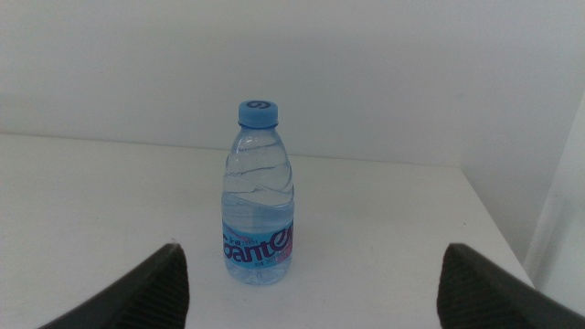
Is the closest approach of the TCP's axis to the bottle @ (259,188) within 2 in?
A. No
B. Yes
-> A
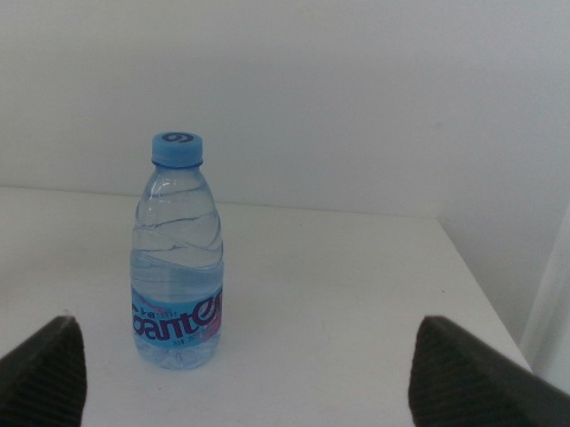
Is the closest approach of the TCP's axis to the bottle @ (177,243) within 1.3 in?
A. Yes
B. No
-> B
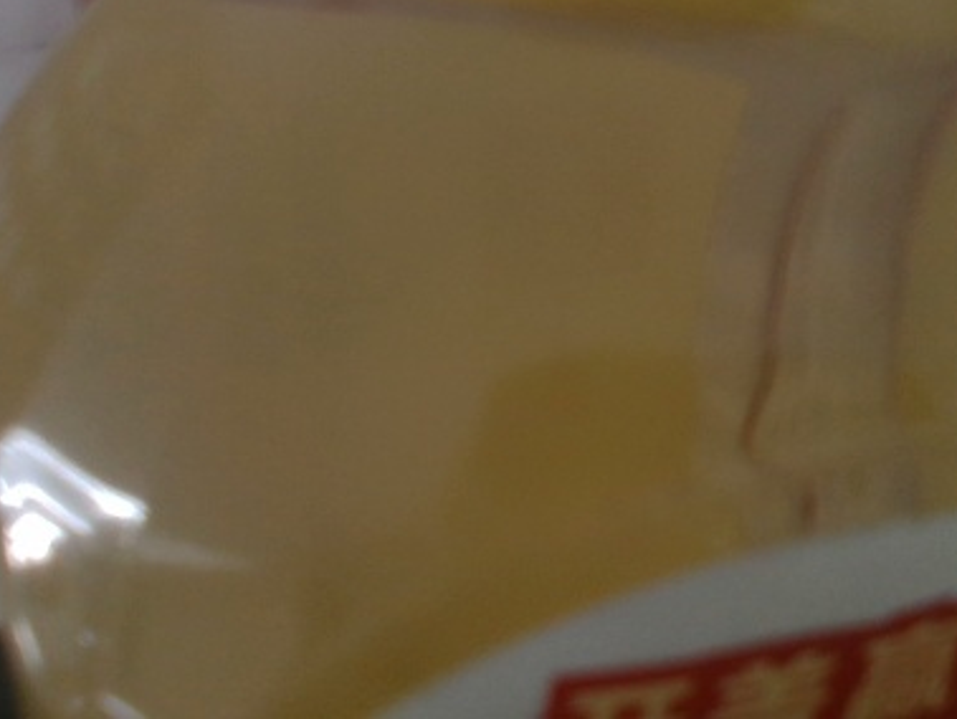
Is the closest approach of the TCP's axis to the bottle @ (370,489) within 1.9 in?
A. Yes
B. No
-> A
